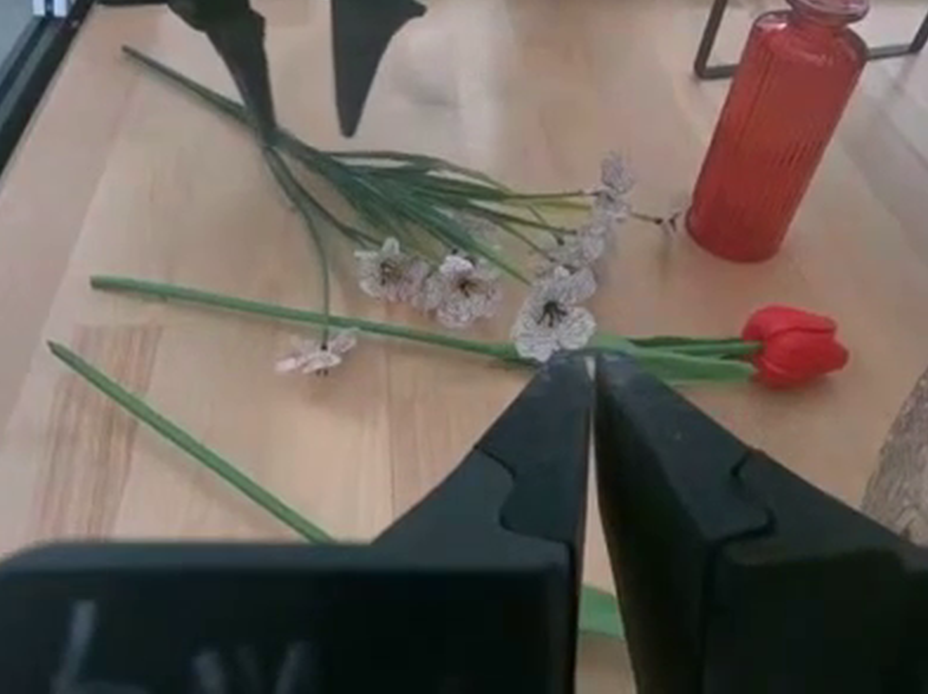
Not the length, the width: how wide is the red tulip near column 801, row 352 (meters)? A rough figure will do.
Close to 0.04 meters.
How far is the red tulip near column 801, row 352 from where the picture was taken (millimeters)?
318 millimeters from the camera.
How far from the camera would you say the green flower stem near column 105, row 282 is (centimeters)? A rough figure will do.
Maybe 33 centimeters.
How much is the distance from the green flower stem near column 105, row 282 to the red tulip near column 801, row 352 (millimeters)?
roughly 299 millimeters
